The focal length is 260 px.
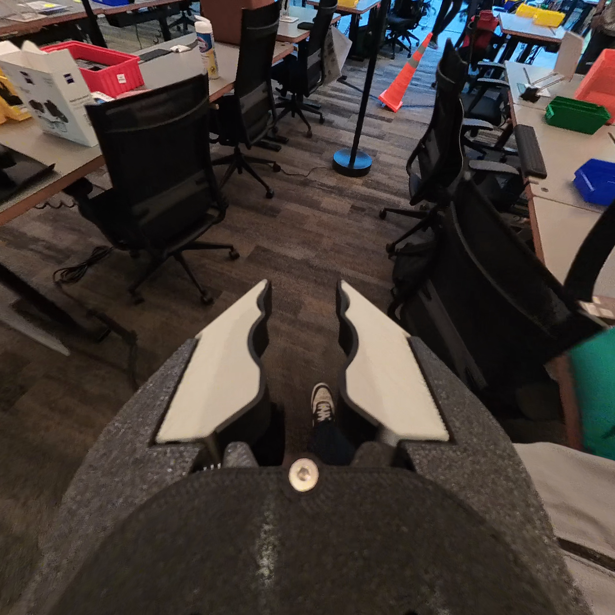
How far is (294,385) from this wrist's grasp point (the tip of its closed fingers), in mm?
1232

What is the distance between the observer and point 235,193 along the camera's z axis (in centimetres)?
215.2

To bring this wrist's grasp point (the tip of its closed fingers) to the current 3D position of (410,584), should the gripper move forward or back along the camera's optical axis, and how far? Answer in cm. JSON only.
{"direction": "back", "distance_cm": 11.4}

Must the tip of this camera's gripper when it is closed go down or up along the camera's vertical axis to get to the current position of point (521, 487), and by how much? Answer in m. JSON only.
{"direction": "down", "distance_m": 0.052}

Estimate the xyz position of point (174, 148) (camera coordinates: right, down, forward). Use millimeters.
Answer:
(-504, -604, 977)

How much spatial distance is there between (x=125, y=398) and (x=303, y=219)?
5.298 feet

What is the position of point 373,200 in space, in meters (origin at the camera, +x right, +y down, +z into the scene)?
(0.571, -0.934, 2.249)

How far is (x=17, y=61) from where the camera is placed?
0.849 meters

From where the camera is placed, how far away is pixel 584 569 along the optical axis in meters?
0.187

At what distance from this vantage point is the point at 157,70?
4.867 ft

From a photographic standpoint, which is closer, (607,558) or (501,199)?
(607,558)

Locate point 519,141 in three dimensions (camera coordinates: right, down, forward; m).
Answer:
(1.213, -0.952, 1.477)

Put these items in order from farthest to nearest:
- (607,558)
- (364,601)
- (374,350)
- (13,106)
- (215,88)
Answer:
1. (215,88)
2. (13,106)
3. (607,558)
4. (374,350)
5. (364,601)

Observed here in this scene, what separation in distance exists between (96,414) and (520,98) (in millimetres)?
3371

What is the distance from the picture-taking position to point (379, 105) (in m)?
3.478

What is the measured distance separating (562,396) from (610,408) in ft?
0.433

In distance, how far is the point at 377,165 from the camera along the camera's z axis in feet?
8.512

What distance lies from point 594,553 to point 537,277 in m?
0.435

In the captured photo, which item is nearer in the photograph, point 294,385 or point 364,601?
point 364,601

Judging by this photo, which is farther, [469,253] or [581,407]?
[581,407]

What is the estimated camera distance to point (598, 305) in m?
0.821

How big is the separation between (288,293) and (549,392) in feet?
4.100

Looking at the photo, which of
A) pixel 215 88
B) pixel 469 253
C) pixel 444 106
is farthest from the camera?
pixel 215 88

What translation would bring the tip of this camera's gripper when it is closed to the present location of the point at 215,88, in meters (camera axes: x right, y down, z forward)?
(-0.503, -1.187, 1.261)

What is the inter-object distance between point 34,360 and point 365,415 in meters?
1.847

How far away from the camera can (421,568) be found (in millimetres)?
40

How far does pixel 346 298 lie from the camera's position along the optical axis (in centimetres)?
11.8
